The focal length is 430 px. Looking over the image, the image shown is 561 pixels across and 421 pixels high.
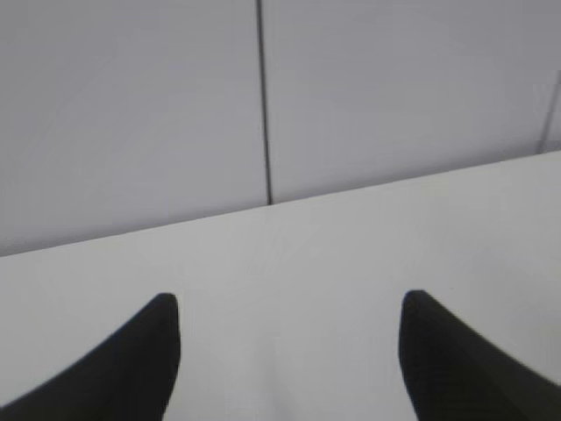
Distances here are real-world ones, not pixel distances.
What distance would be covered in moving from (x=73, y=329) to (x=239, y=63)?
0.955 feet

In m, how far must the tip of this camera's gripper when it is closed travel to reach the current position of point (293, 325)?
0.239

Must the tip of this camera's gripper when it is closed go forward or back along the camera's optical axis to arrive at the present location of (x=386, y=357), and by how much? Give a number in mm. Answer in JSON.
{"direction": "forward", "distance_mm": 197}

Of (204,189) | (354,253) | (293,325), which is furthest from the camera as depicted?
(204,189)

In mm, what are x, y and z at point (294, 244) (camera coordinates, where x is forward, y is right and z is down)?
(444, 14, 50)

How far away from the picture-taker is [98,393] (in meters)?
0.074

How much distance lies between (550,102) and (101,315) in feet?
2.004

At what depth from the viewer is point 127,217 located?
1.664 ft

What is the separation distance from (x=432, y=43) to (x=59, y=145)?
16.44 inches

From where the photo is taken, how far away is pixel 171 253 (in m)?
0.444

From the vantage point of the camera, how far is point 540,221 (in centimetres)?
45.0

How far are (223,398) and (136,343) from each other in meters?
0.233

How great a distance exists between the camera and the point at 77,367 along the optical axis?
0.083 meters

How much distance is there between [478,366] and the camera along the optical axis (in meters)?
0.081

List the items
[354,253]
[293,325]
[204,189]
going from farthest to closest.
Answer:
[204,189] > [354,253] > [293,325]

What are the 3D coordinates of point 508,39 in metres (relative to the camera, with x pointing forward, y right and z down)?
(0.517, 0.271, -0.187)

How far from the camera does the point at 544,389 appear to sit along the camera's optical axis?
7.3 centimetres

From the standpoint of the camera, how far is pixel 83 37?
39.8 centimetres

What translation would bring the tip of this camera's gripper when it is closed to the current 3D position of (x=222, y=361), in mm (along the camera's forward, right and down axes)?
(203, -46, 88)

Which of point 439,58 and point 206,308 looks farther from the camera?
point 439,58

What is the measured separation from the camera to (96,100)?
16.87 inches

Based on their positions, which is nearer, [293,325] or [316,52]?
[293,325]

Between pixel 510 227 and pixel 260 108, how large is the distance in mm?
289

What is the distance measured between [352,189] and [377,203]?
43 millimetres

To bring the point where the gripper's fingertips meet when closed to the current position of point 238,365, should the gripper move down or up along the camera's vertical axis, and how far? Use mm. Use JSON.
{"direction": "down", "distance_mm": 89}

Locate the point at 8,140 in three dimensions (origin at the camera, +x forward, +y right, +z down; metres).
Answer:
(0.427, -0.267, -0.054)

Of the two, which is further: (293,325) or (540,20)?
(540,20)
